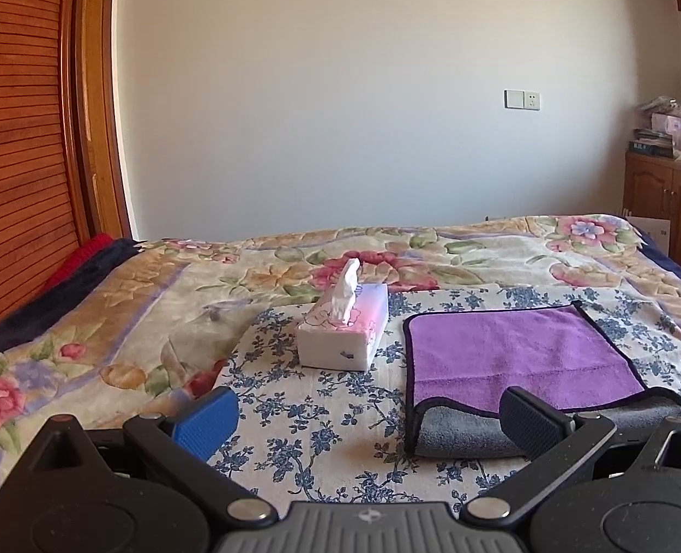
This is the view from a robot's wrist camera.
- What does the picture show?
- A robot gripper faces a bed with floral covers, on which lie a pack of tissues and a purple and grey towel, with a plain pale wall behind.
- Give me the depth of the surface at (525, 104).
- I'd estimate 5.0 ft.
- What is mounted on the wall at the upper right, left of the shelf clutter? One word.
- Socket
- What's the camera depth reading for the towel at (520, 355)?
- The camera is 1.5 ft from the towel at (520, 355).
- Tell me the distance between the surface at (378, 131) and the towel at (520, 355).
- Just about 4.6 ft.
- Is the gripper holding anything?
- No, the gripper is open and isn't holding anything.
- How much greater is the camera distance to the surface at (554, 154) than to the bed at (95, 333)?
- Something like 3.3 ft.
